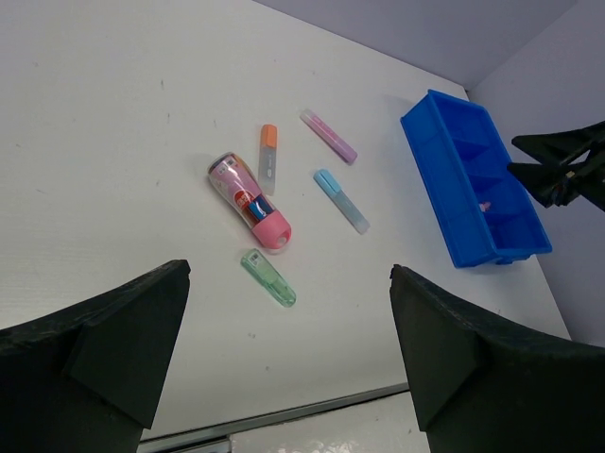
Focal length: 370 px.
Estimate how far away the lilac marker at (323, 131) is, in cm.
61.5
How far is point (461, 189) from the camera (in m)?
0.649
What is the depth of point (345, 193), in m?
0.597
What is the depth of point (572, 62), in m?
0.826
